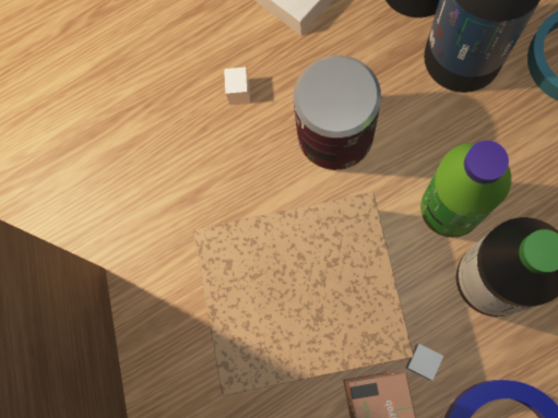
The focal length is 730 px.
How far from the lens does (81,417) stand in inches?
21.61

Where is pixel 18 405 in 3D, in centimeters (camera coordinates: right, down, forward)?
(-15.9, 11.9, 44.2)

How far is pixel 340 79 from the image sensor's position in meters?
0.612

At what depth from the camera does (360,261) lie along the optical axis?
0.619m

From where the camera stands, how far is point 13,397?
0.438m

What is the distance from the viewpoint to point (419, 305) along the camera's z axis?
2.221ft

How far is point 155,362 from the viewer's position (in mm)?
680

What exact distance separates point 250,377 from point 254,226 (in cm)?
12.6

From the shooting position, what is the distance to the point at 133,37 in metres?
0.754

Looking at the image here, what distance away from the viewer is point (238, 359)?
60.8 centimetres

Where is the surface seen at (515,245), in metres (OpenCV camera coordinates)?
(0.174, 0.026, 0.543)

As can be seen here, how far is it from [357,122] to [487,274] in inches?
6.24

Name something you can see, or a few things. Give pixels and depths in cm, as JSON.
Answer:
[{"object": "cube", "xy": [425, 361], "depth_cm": 64.3}]
